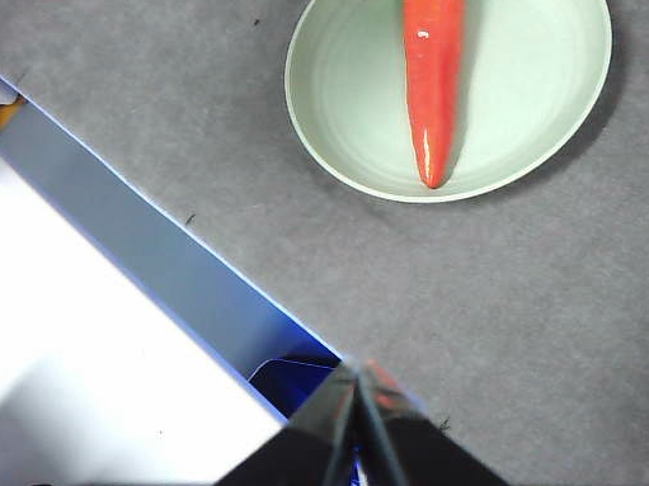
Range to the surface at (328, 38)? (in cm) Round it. 40 cm
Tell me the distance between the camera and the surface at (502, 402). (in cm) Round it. 30 cm
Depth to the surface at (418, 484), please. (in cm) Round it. 8 cm
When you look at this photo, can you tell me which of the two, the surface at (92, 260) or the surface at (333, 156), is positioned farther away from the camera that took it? The surface at (92, 260)
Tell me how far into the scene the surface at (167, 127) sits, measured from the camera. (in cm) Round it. 43 cm
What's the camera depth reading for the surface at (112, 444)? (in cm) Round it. 37 cm
